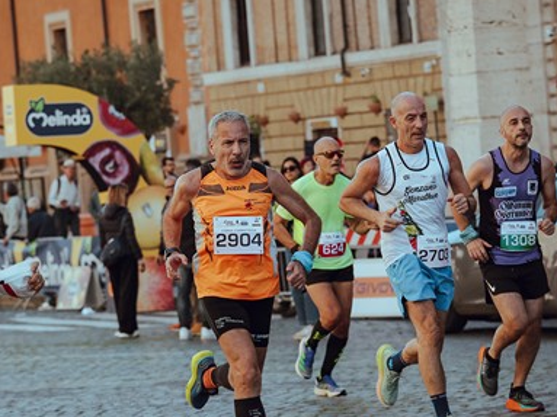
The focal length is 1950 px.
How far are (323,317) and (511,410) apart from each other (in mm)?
2146

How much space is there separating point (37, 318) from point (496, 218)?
15.5 meters

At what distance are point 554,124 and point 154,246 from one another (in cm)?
1284

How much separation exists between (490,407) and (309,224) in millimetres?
2628

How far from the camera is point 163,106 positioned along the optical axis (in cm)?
4678

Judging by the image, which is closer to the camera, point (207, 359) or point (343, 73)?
point (207, 359)

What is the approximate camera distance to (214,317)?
984 cm

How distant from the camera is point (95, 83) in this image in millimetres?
46406

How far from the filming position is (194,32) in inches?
1864

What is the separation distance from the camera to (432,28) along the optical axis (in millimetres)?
40596

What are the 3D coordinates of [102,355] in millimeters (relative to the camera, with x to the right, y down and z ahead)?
(-1779, 1485, 19663)

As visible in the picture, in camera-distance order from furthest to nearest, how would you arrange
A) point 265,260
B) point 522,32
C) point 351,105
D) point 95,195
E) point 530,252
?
point 351,105 → point 95,195 → point 522,32 → point 530,252 → point 265,260

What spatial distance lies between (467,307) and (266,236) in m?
8.91

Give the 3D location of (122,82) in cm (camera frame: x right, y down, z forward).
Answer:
(-369, -300, 4614)

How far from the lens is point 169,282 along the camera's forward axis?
26579 mm

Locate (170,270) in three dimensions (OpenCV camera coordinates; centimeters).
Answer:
(-56, 32, 1010)

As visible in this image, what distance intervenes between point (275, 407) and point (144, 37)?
36086 mm

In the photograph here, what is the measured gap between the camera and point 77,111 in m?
29.5

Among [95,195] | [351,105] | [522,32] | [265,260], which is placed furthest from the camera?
[351,105]

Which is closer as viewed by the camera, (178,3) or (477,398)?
(477,398)

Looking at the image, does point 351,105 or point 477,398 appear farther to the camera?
point 351,105

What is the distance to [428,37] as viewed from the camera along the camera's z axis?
40687mm

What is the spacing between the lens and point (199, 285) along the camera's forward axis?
394 inches
